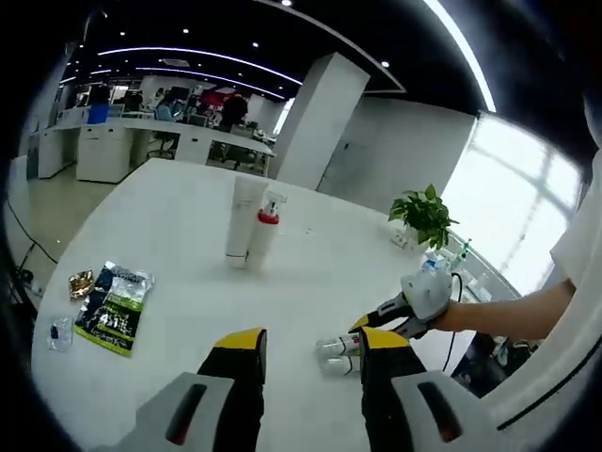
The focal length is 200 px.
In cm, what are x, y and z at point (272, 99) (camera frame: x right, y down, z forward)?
(-109.8, -403.9, 467.1)

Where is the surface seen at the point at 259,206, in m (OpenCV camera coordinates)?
(-0.090, -0.057, 0.342)

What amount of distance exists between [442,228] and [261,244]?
0.94 m

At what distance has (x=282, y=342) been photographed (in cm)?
28.3

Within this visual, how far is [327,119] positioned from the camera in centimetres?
241.4

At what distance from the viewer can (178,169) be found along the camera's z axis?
701mm

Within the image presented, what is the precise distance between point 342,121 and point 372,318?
287.5 centimetres

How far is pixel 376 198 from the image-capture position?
9.289 feet

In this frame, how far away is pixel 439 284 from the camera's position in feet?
0.74

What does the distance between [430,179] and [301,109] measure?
1.97m

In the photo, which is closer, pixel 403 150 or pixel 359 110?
pixel 403 150

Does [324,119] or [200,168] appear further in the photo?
[324,119]

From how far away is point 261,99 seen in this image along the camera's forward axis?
4.61 metres

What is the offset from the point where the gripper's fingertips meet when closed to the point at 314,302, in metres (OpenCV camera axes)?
(0.012, 0.080, 0.269)

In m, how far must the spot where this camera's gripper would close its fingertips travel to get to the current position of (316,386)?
0.20

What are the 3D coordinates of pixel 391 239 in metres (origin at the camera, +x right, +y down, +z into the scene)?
(0.442, 0.005, 1.016)

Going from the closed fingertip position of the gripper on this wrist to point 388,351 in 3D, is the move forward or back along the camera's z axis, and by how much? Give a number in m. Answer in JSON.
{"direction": "back", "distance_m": 0.047}

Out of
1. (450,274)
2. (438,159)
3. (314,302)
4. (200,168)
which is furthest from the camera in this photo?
(438,159)

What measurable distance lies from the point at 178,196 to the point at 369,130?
10.967 ft

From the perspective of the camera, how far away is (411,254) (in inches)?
38.43

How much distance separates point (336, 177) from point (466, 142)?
2.33 metres

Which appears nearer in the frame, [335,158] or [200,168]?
[200,168]

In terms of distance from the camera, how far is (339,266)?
0.56 metres

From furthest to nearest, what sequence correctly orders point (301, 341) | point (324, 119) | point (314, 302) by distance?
point (324, 119), point (314, 302), point (301, 341)

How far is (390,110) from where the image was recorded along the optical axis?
2635mm

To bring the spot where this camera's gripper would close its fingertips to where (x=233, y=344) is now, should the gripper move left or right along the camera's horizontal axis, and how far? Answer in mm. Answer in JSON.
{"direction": "left", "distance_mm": 36}

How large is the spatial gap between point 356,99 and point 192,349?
10.421ft
